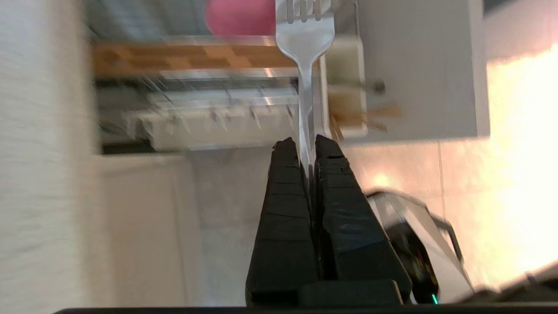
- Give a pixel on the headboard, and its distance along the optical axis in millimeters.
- not visible
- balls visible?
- nope
- How far is point <542, 174> from where the picture was taken in millimeters?
- 1264 mm
- Straight-line distance, the silver fork at <305, 39> to point <502, 79> in millimeters?
- 1452 mm
